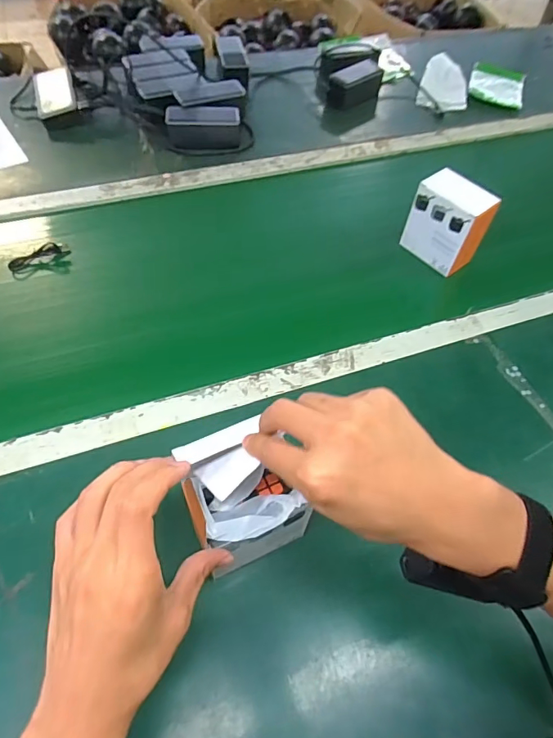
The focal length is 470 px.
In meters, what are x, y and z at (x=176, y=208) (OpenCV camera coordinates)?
(-0.188, -0.301, 0.872)

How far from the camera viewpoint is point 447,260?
702 millimetres

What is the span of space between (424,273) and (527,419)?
324 mm

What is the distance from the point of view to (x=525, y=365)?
623mm

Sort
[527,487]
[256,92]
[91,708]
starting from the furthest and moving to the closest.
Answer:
[256,92]
[527,487]
[91,708]

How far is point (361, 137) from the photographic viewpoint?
0.95 m

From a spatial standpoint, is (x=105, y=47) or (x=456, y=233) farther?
(x=105, y=47)

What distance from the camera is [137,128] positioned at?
34.41 inches

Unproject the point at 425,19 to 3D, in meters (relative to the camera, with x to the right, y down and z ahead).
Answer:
(0.618, -1.447, 1.929)

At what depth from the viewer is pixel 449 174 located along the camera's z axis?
2.216ft

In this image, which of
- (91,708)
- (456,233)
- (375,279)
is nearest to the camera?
(91,708)

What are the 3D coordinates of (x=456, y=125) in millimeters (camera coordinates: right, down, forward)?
(378, -512, 981)

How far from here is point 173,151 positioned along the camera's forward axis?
2.781 ft

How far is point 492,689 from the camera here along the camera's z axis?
0.42 meters

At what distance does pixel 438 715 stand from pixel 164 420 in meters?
0.39

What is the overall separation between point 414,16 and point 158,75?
1643 mm

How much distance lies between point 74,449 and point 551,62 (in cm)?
150.0

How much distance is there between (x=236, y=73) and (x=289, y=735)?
1.07 m

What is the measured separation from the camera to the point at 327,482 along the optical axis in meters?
0.25

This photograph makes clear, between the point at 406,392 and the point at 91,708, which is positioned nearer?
the point at 91,708

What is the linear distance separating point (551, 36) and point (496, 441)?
4.257 ft

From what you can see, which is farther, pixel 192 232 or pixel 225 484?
pixel 192 232

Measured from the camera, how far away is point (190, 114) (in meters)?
0.82
